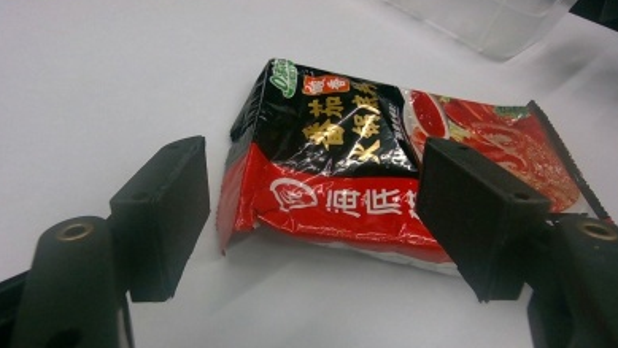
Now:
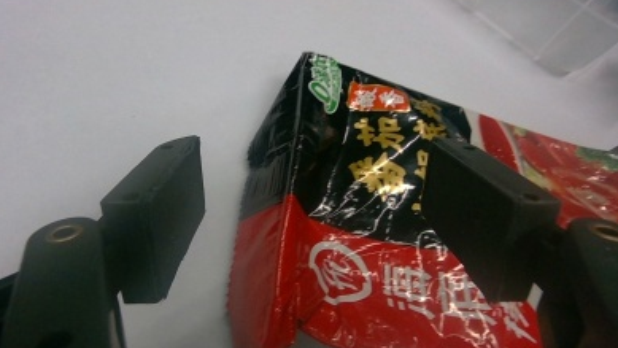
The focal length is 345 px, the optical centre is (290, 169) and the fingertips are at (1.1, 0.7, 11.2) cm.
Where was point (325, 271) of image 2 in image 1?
[282, 195]
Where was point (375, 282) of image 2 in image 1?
[319, 199]
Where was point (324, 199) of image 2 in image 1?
[283, 152]
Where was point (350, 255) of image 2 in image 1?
[301, 185]
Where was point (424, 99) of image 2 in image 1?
[364, 82]
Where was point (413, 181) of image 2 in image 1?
[351, 136]
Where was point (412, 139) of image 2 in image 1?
[351, 109]
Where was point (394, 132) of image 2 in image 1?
[337, 105]
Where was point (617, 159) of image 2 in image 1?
[524, 111]
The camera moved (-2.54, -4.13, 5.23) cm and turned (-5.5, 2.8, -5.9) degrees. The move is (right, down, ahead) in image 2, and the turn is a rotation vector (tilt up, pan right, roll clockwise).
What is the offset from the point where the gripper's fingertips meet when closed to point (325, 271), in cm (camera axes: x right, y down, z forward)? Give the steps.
Same point in image 1: (282, 195)
Lens distortion: small
Corrected for the turn = (282, 195) rotated by (5.5, -2.8, 5.9) degrees = (264, 160)
Shift in y = 160 − 271 = -111 px
Pixels from centre = 160 − 169 = -9 px
Depth = (focal length × move down − pixels from centre × move ahead) / shift = (345 × (-4.13) − (-9) × 5.23) / (-111) = (-1424.85 − (-47.07)) / (-111) = -1377.78 / (-111) = 12.4 cm
Right of the camera = (x − centre x) × depth / focal length = (325 − 290) × 12.4 / 345 = 1.3 cm
Down from the camera = (y − centre y) × depth / focal length = (271 − 169) × 12.4 / 345 = 3.7 cm
Offset = (right, down, depth) − fingertips = (1.3, 3.7, 12.4) − (1.1, 0.7, 11.2) = (0.2, 3.0, 1.2) cm
Would the fingertips close on that exact spot? no
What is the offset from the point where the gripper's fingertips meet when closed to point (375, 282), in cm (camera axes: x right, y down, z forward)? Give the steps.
Same point in image 1: (319, 199)
Lens distortion: small
Corrected for the turn = (319, 199) rotated by (5.5, -2.8, 5.9) degrees = (300, 168)
Shift in y = 168 − 282 = -114 px
Pixels from centre = 168 − 169 = -1 px
Depth = (focal length × move down − pixels from centre × move ahead) / shift = (345 × (-4.13) − (-1) × 5.23) / (-114) = (-1424.85 − (-5.23)) / (-114) = -1419.62 / (-114) = 12.5 cm
Right of the camera = (x − centre x) × depth / focal length = (375 − 290) × 12.5 / 345 = 3.1 cm
Down from the camera = (y − centre y) × depth / focal length = (282 − 169) × 12.5 / 345 = 4.1 cm
Offset = (right, down, depth) − fingertips = (3.1, 4.1, 12.5) − (1.1, 0.7, 11.2) = (2.0, 3.4, 1.3) cm
Would the fingertips close on that exact spot? no
